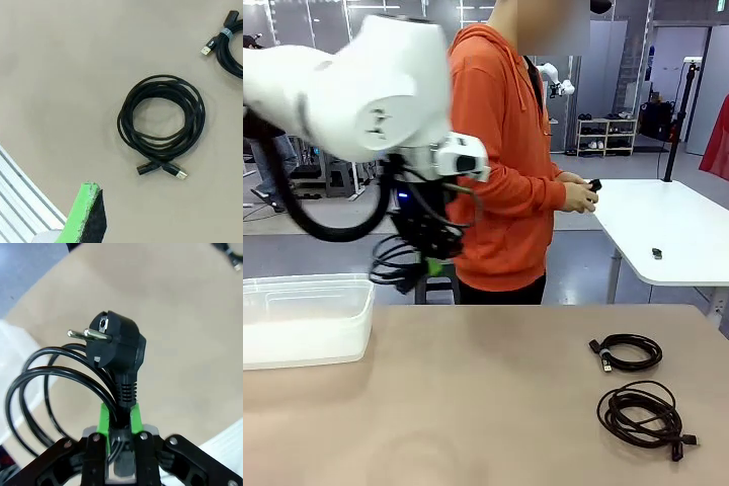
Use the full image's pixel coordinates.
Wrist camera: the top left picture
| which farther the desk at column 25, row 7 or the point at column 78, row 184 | desk at column 25, row 7 |
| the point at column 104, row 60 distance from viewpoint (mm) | 580 |
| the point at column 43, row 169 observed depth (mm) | 550 |
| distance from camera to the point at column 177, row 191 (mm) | 494 |
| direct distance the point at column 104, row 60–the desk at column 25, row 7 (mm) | 218 |
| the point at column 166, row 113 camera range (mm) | 531 |
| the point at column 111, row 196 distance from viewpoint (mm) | 513 |
